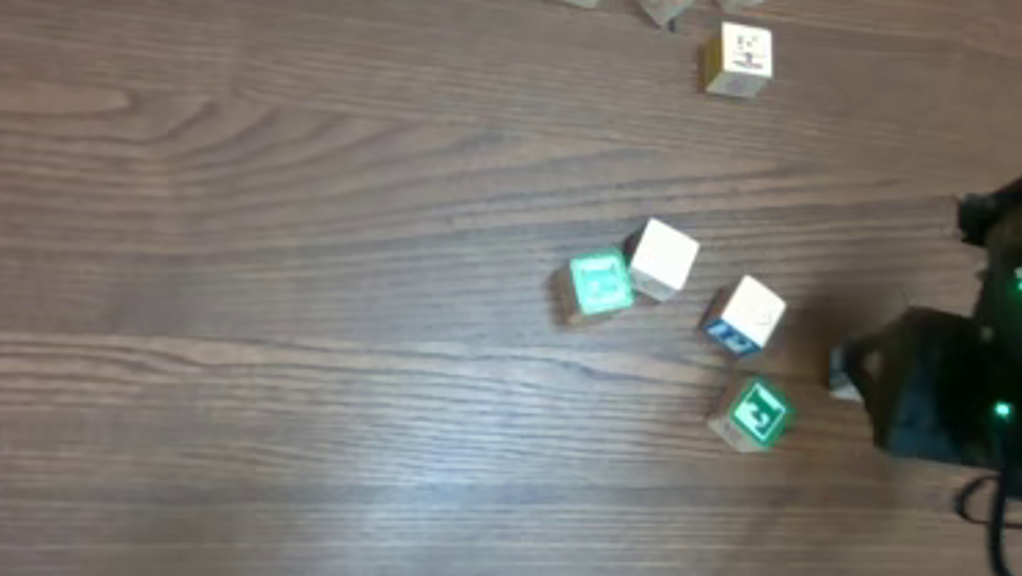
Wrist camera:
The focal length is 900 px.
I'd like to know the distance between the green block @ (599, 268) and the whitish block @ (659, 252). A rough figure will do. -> The green block @ (599, 268) and the whitish block @ (659, 252) sit about 4 cm from each other.
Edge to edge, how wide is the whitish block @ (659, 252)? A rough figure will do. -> The whitish block @ (659, 252) is roughly 4 cm across.
